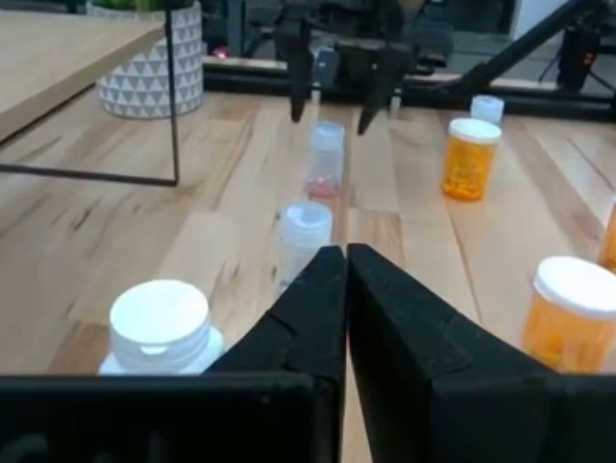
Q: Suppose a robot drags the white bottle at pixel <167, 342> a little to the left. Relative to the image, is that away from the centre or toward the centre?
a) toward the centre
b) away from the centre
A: b
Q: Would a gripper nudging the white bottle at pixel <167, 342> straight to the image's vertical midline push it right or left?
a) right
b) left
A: a
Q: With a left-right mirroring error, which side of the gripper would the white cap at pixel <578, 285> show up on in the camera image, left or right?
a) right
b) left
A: b
